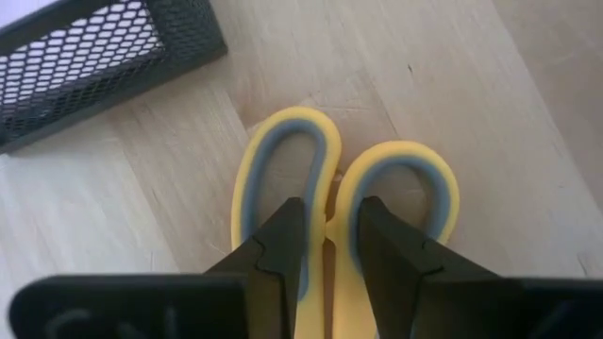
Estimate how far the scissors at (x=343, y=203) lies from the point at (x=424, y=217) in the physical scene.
2.6 centimeters
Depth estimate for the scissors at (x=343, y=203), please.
9.3 centimeters
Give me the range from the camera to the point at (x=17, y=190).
10.7 centimeters
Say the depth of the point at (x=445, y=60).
9.6 centimeters
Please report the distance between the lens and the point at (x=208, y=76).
10.2 centimeters
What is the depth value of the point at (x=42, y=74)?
10.1 centimeters
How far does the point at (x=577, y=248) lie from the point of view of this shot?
9.8 centimeters
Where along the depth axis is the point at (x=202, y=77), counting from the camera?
10.2 centimeters
